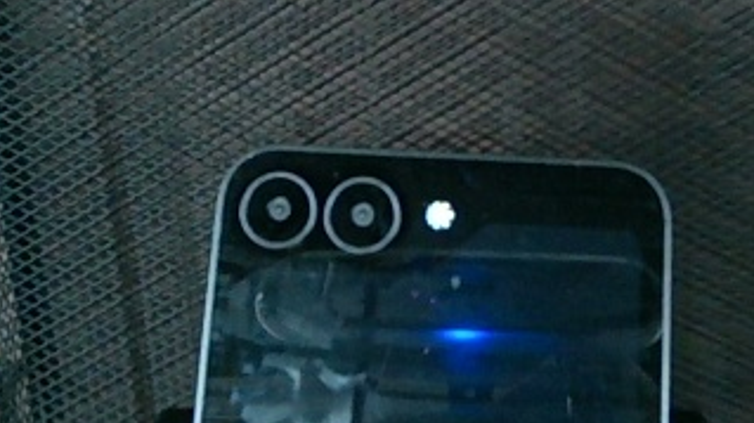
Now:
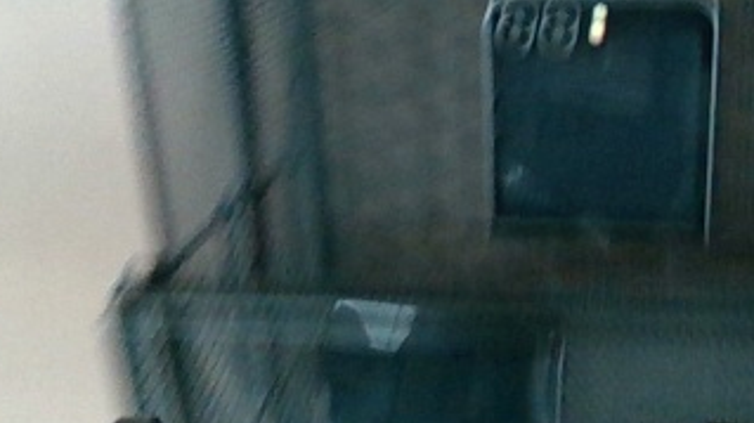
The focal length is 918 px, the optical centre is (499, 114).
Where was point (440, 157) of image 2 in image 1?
hidden
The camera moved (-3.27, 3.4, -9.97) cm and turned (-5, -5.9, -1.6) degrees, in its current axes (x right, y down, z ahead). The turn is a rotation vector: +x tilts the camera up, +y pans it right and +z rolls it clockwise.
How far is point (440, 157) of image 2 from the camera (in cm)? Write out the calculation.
In image 1: hidden, so can't triangulate
Depth by eye ≈ 38.9 cm
